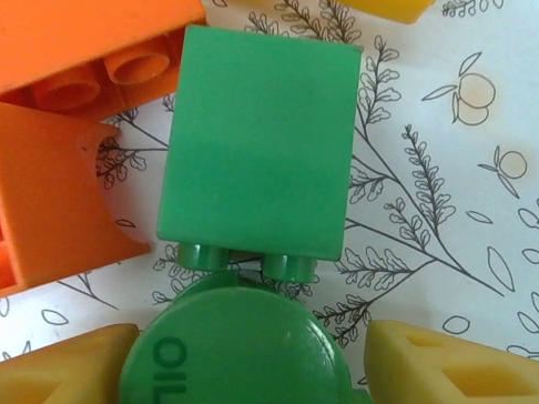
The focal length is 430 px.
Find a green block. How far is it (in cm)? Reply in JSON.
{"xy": [257, 172], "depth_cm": 7.4}
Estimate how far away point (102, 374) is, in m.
0.070
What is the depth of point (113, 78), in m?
0.090
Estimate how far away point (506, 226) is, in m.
0.105
